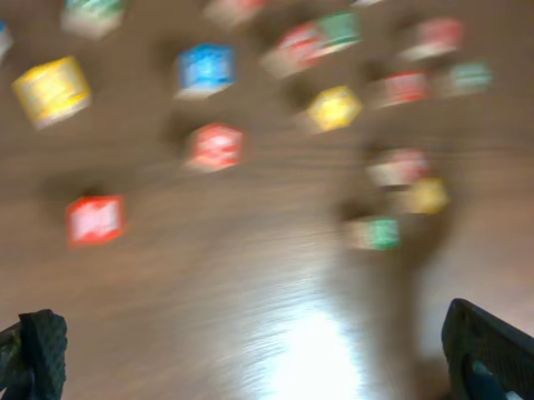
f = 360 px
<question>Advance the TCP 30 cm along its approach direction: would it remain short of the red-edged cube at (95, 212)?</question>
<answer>no</answer>
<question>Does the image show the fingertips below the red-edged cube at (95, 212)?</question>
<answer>yes</answer>
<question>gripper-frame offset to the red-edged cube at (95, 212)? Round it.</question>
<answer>0.12 m to the left, 0.07 m down and 0.19 m forward</answer>
